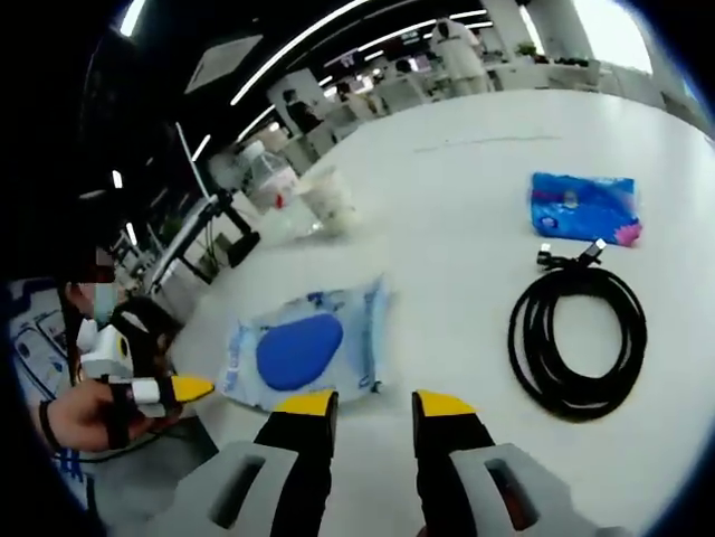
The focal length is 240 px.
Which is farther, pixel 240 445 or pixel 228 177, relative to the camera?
pixel 228 177

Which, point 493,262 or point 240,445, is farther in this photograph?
point 493,262

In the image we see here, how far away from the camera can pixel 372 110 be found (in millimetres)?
2274

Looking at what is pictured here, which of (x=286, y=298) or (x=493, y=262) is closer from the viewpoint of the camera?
(x=493, y=262)

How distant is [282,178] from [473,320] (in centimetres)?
31.1

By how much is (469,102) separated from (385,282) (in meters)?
0.771

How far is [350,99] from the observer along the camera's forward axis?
6.757ft

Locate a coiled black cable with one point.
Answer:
(581, 337)

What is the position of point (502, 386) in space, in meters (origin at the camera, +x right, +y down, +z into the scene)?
(0.083, 0.067, 0.120)

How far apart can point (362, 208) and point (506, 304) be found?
261mm

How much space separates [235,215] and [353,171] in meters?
0.420

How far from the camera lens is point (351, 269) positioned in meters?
0.265

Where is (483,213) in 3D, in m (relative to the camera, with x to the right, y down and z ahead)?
(0.123, -0.071, 0.225)

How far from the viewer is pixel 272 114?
368.5 cm

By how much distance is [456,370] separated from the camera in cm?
14.2

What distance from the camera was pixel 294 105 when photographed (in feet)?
8.109

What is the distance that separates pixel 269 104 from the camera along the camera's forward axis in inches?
140.16

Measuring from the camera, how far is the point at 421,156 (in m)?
0.395
